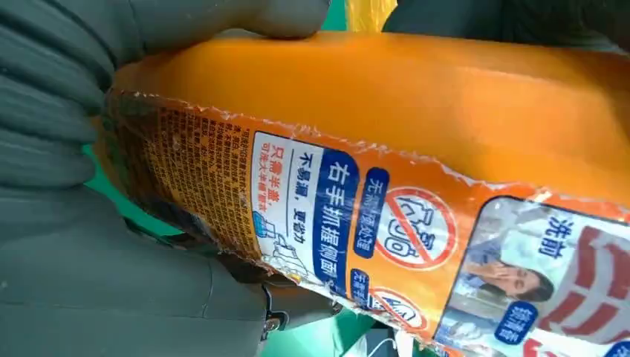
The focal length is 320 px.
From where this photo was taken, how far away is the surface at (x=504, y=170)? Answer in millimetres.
That's 61 millimetres.
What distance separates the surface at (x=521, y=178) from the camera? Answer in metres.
The depth is 0.061 metres.
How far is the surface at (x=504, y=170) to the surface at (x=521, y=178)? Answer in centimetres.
My estimate is 0.3 centimetres.
